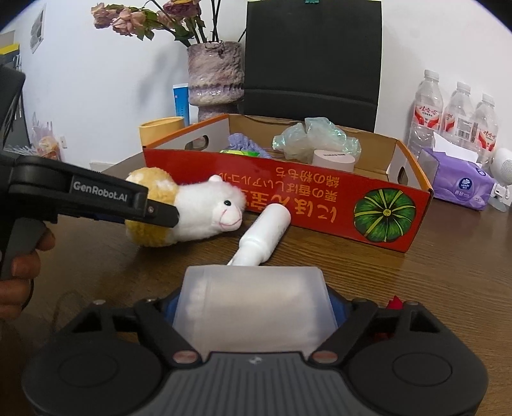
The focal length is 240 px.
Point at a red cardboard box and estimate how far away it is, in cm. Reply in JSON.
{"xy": [377, 204], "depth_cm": 19.3}
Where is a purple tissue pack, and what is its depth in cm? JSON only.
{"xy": [457, 181], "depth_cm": 27.9}
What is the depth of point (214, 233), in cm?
21.9
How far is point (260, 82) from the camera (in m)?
0.387
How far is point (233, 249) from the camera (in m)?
0.217
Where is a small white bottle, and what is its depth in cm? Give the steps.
Position in the image: (258, 243)
Opposite edges: (247, 230), (275, 247)
Size in pixels = sqrt((275 - 247)**2 + (247 - 230)**2) = 33 px
Real size ~ 2.7 cm
Distance = focal length * real size / size in pixels = 240 * 2.7 / 33 = 19.6 cm
